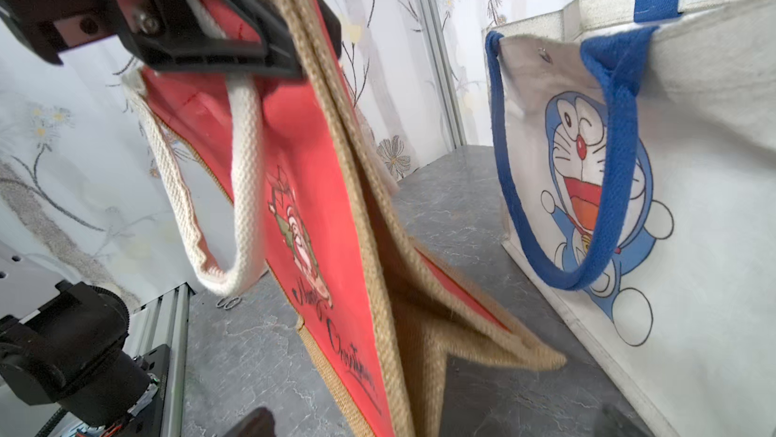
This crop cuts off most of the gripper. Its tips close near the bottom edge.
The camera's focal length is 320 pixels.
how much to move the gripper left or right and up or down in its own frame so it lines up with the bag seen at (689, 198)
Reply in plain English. To center the bag seen at (689, 198) on the tool axis, the gripper moves 0.131m to the right and 0.036m up.
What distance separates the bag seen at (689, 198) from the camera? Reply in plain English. The bag seen at (689, 198) appears at a camera distance of 0.161m.
